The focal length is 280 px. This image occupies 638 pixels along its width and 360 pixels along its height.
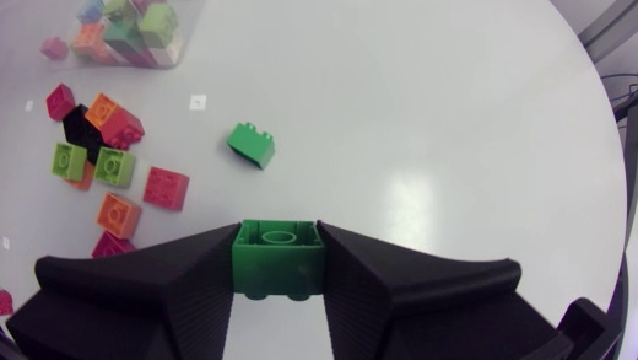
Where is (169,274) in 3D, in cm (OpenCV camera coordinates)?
(-2.7, 1.8, 4.4)

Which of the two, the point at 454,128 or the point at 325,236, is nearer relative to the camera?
the point at 325,236

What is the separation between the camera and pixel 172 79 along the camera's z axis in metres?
0.238

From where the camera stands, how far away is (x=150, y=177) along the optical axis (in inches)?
7.90

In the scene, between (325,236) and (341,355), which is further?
(325,236)

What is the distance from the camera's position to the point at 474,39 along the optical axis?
27.9cm

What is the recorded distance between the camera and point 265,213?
228 mm

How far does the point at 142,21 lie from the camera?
166mm

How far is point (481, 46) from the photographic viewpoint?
0.279m

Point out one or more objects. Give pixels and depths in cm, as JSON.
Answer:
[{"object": "green brick", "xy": [280, 254], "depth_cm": 8.9}]

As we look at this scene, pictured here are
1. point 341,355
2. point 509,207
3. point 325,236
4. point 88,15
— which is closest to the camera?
point 341,355

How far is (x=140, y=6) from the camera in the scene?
0.489 feet

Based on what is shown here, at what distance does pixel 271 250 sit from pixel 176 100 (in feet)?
0.703

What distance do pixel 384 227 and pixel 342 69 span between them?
5.97 inches

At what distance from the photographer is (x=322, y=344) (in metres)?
0.215

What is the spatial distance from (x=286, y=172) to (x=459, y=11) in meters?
0.308

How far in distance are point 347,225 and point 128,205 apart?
187mm

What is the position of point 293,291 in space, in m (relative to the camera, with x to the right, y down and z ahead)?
(-0.008, 0.039, 0.092)
